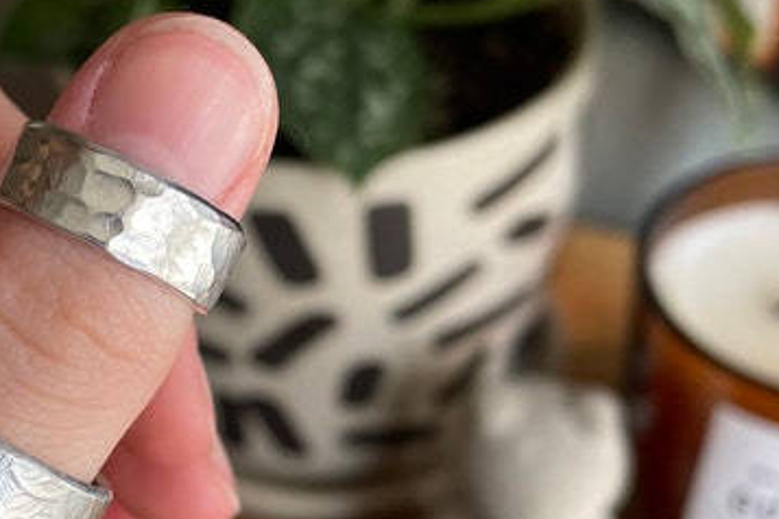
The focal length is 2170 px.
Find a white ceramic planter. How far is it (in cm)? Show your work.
Position in the image: (385, 306)
Opposite edges: (245, 502), (585, 57)
Size in the image = sqrt((585 - 245)**2 + (502 - 57)**2) = 560 px
Actual size ~ 12.6 cm
Distance from the camera = focal length * actual size / size in the image = 2170 * 12.6 / 560 = 48.8 cm
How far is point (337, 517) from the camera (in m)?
0.525
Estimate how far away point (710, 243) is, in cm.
52.2
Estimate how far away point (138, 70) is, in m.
0.331
